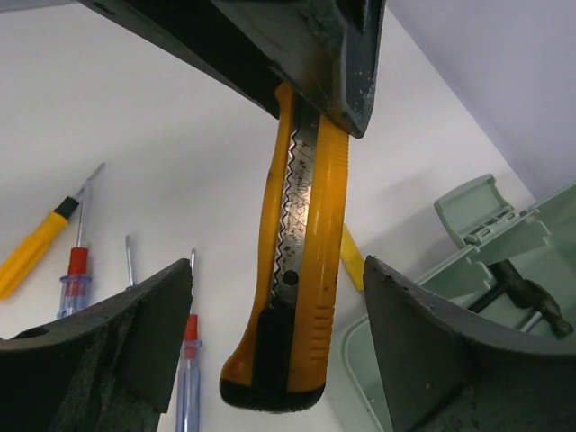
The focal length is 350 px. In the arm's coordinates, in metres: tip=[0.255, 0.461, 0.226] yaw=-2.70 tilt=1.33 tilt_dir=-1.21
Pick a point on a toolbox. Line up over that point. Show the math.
Toolbox: at (535, 238)
Spot straight below the gripper: (279, 266)
Offset right in the picture ~ 0.307 m
Offset up in the picture ~ 0.090 m
Picture right, in the arm's axes = (cos(yaw), sin(yaw)) = (cos(-2.70), sin(-2.70)) = (-0.904, -0.427)
Picture up, in the arm's axes = (-sin(yaw), cos(yaw)) = (0.427, -0.904)
Move = offset right * picture right + offset up * picture up = 0.307 * (-0.904, -0.427) + 0.090 * (0.427, -0.904) = (-0.239, -0.212) m
Target = tip + move = (0.255, 0.461) + (-0.239, -0.212) = (0.016, 0.249) m
Distance to move = sqrt((-0.239)**2 + (-0.212)**2) = 0.319 m
Already lined up (within 0.02 m)? 0.319 >= 0.02, so no
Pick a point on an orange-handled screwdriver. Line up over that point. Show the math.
Orange-handled screwdriver: at (22, 260)
Spot straight below the gripper: (279, 266)
Offset right in the picture ~ -0.162 m
Offset up in the picture ~ 0.047 m
Picture right, in the arm's axes = (cos(yaw), sin(yaw)) = (cos(-2.70), sin(-2.70)) = (-0.904, -0.427)
Picture up, in the arm's axes = (-sin(yaw), cos(yaw)) = (0.427, -0.904)
Move = offset right * picture right + offset up * picture up = -0.162 * (-0.904, -0.427) + 0.047 * (0.427, -0.904) = (0.167, 0.027) m
Target = tip + move = (0.255, 0.461) + (0.167, 0.027) = (0.422, 0.488) m
Distance to move = sqrt(0.167**2 + 0.027**2) = 0.169 m
Already lined up (within 0.02 m)? 0.169 >= 0.02, so no
